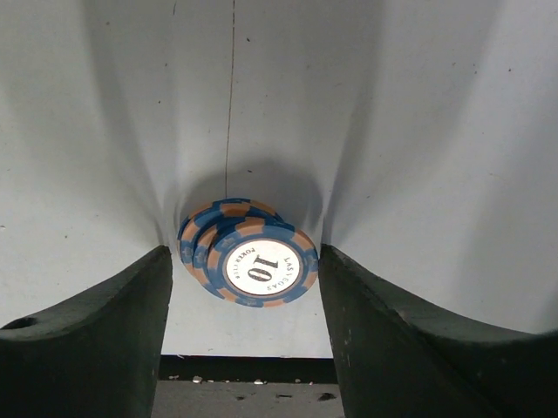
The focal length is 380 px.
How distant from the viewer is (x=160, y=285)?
0.413 feet

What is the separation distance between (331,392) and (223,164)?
0.481ft

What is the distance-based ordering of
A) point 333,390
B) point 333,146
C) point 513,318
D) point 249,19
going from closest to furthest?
1. point 249,19
2. point 333,146
3. point 513,318
4. point 333,390

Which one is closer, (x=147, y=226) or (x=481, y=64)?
(x=481, y=64)

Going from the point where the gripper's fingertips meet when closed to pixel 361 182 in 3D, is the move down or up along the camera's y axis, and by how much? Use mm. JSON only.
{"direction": "up", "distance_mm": 27}

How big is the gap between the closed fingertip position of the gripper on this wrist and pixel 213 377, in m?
0.087

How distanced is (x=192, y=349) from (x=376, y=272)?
97 millimetres

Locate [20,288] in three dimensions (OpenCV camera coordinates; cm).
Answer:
(-11.4, 3.5, 15.4)

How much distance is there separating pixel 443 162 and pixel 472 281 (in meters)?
0.063

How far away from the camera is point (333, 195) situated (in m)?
0.138

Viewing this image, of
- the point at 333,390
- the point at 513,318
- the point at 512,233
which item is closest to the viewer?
the point at 512,233

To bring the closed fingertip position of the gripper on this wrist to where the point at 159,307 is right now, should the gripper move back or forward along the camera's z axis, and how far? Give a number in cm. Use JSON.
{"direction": "back", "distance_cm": 2.5}

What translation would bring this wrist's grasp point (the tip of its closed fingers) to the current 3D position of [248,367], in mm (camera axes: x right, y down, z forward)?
(-2, 64, 44)

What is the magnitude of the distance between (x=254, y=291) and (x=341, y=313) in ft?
0.113

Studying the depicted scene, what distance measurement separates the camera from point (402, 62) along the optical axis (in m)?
0.114

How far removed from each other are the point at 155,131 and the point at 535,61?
4.61 inches

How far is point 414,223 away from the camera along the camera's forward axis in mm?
147

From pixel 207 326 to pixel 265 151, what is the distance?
0.093m

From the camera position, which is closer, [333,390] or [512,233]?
[512,233]

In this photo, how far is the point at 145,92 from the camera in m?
0.113

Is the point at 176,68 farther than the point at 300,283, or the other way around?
the point at 300,283

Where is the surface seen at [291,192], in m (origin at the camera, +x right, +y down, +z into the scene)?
(0.004, -0.006, 0.136)

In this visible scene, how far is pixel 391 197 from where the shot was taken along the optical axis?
0.140m

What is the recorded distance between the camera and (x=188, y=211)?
138 mm

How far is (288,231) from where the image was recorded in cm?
12.5

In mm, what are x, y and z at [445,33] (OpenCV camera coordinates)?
(47, -50, 110)

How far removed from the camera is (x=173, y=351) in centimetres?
18.3
